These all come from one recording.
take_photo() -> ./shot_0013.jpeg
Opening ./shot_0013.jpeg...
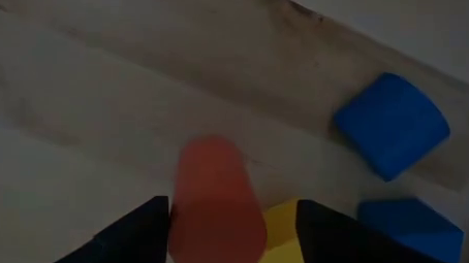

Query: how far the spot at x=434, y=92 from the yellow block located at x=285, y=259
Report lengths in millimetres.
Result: roughly 100 millimeters
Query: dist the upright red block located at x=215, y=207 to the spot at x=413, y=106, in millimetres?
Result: roughly 92 millimeters
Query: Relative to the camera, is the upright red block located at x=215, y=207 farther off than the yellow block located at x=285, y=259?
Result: no
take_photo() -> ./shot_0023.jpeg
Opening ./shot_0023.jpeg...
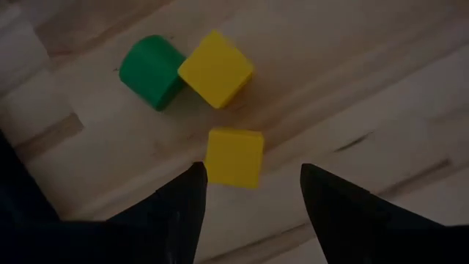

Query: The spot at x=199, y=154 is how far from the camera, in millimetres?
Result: roughly 151 millimeters
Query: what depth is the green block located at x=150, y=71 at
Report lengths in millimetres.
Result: roughly 122 millimeters
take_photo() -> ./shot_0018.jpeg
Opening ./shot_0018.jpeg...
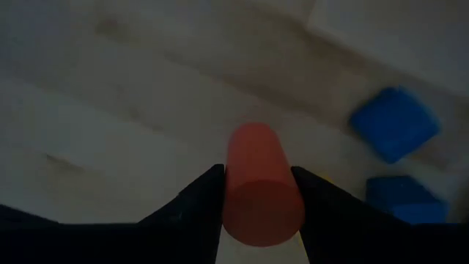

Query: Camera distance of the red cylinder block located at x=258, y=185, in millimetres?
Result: roughly 85 millimeters
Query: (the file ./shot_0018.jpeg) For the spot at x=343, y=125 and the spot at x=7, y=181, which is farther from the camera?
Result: the spot at x=7, y=181
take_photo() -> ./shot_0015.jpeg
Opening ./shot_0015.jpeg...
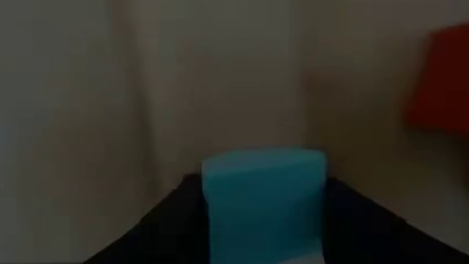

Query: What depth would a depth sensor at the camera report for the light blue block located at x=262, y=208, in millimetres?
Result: roughly 89 millimeters
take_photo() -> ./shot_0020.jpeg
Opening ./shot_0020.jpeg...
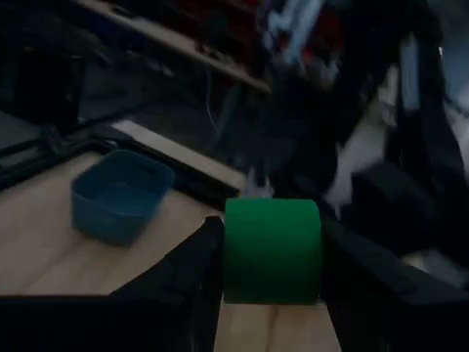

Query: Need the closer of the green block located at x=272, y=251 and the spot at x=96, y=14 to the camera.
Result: the green block located at x=272, y=251
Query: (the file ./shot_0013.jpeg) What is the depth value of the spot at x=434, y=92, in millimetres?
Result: roughly 159 millimeters
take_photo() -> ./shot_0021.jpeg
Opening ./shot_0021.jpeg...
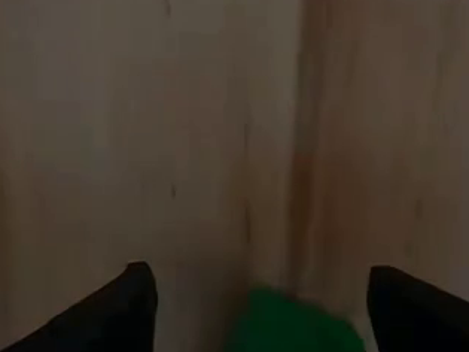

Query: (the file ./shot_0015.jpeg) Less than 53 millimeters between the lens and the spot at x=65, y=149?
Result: no
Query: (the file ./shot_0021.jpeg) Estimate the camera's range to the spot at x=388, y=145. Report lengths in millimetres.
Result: roughly 114 millimeters
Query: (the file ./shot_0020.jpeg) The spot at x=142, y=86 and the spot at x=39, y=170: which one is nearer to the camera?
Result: the spot at x=39, y=170
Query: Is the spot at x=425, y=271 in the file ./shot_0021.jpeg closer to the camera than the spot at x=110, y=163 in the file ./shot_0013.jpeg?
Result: yes
